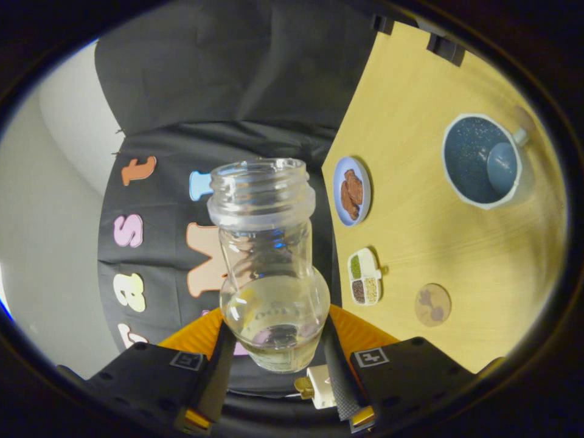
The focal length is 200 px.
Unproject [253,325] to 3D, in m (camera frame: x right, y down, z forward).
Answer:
(-0.020, 0.067, 0.093)

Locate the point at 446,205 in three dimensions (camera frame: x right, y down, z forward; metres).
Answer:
(0.250, -0.028, 0.250)

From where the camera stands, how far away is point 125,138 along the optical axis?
42.12 inches

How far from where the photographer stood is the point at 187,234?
2.701 ft

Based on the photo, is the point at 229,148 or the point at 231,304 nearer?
the point at 231,304

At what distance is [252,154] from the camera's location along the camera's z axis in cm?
100.9

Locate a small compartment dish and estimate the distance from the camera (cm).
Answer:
(364, 275), 45.5 cm

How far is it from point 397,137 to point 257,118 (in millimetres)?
951

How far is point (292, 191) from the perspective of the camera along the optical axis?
8.1 cm

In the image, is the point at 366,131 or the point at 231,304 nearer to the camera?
the point at 231,304

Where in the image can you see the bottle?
[270,261]

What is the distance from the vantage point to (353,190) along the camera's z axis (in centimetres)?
55.4

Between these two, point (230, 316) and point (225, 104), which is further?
point (225, 104)

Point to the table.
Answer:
(434,243)

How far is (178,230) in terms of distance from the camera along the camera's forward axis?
83.8cm

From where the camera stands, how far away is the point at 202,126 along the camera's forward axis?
106.3 cm

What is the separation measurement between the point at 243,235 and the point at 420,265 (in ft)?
1.14

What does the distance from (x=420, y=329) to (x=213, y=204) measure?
394 millimetres

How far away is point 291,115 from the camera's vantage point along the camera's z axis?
102.5 cm

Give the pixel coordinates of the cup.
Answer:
[482, 161]

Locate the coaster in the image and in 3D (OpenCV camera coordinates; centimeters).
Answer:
(432, 305), at (23.8, 16.0, 24.0)

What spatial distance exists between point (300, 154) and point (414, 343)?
3.547ft
